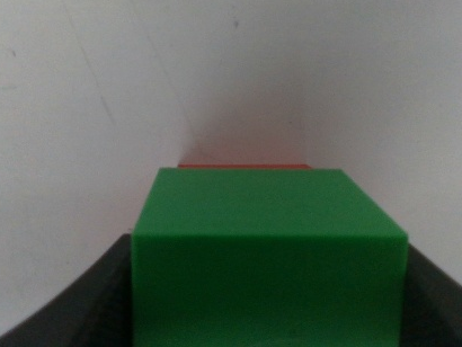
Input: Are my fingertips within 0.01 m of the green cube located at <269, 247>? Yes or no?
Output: no
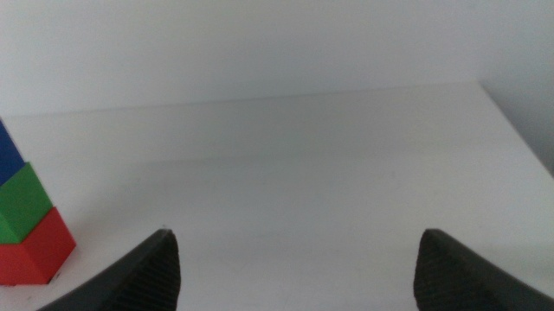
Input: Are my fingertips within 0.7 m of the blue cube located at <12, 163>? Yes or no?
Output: yes
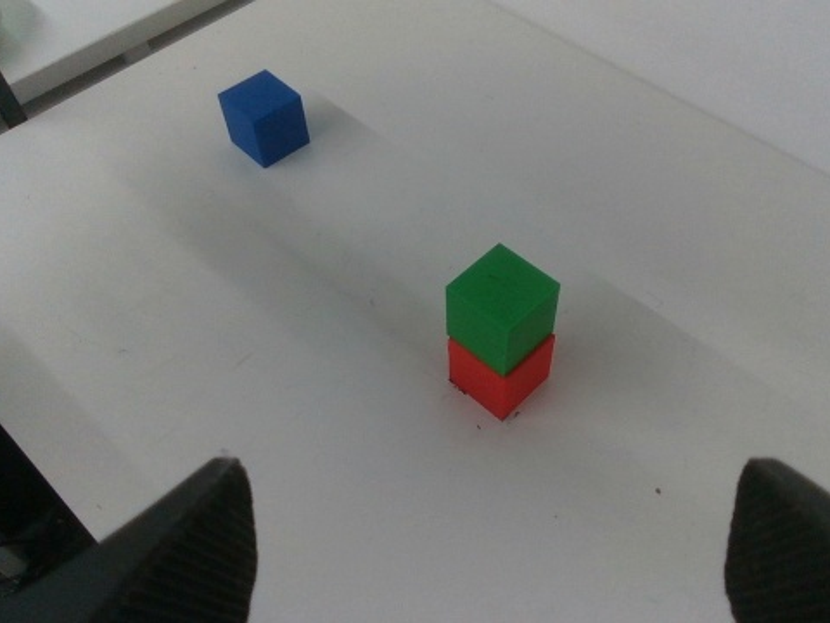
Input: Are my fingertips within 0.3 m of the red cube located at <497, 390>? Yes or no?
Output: no
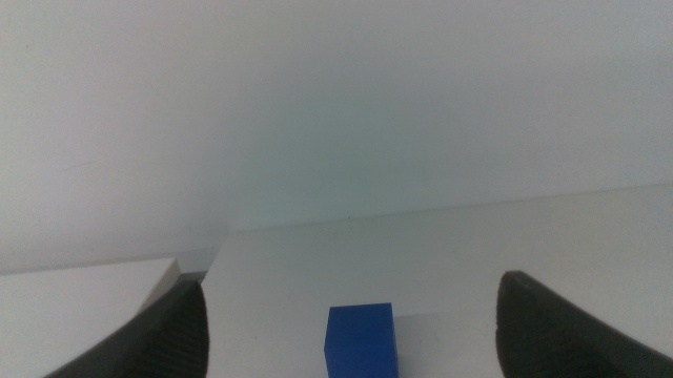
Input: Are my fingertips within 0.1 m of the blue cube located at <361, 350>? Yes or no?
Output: no
